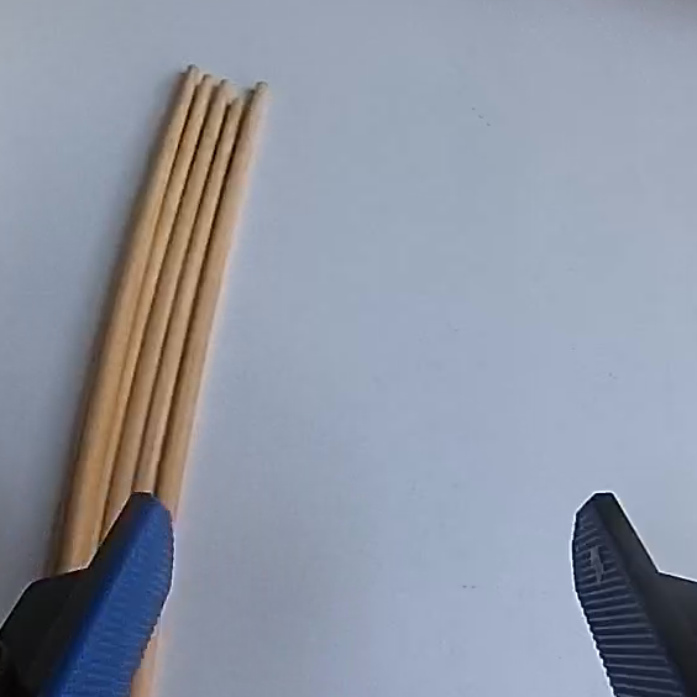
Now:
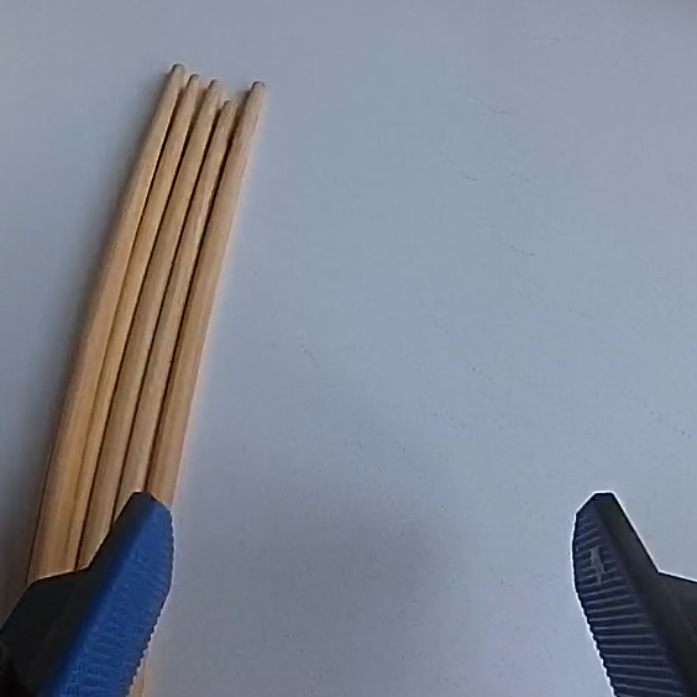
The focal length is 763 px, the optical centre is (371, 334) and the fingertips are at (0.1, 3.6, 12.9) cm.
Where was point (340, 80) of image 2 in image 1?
[331, 81]
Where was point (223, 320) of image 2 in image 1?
[227, 317]
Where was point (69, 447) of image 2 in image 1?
[95, 434]
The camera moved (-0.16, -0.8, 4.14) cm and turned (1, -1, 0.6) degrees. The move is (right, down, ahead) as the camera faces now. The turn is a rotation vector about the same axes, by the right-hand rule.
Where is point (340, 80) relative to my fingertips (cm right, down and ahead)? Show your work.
In image 1: (331, 81)
Lens distortion: too large to triangulate
Depth by eye ~ 22.8 cm
Right of the camera ~ -1.0 cm
Down from the camera ~ -7.9 cm
From the fingertips = (right, down, depth) - fingertips = (-1.0, -7.9, 22.8) - (0.1, 3.6, 12.9) = (-1.1, -11.5, 9.9) cm
Between the fingers? no
